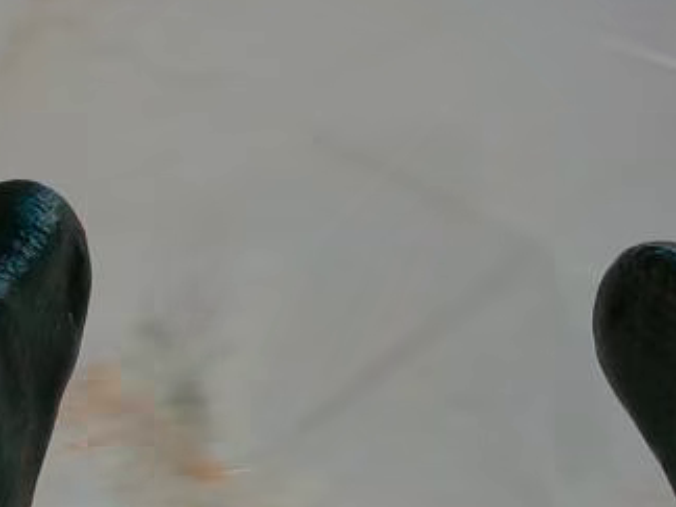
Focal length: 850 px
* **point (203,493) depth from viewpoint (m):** 0.181
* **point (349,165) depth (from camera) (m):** 0.261
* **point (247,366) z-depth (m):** 0.205
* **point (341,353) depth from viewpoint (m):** 0.208
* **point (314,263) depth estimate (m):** 0.230
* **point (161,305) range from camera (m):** 0.218
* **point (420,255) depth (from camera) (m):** 0.233
